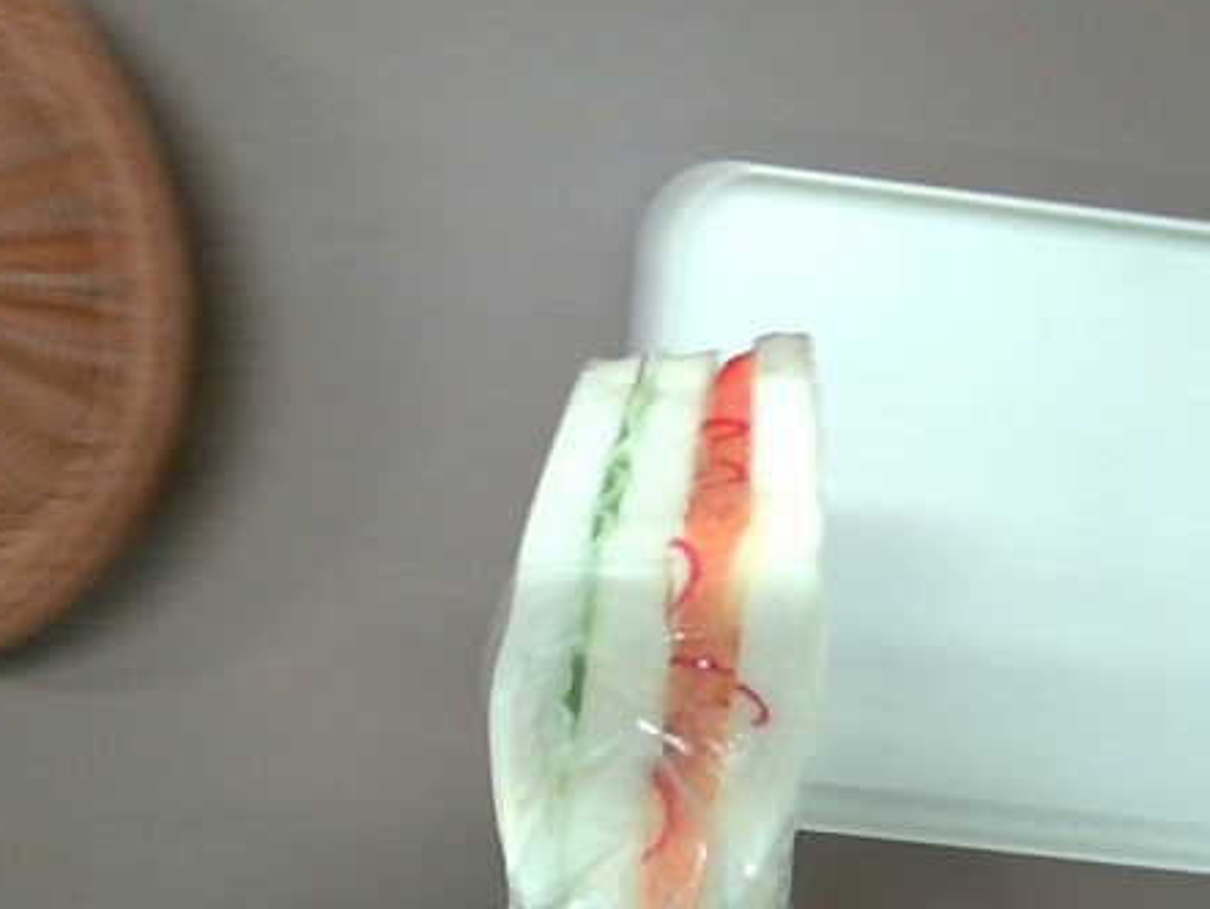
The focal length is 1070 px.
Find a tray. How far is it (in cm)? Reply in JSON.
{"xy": [1142, 546], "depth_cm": 44.1}
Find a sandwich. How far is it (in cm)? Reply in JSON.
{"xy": [666, 658], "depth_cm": 14.7}
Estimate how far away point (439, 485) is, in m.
0.438
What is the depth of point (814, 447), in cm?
18.5
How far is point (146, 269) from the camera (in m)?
0.362
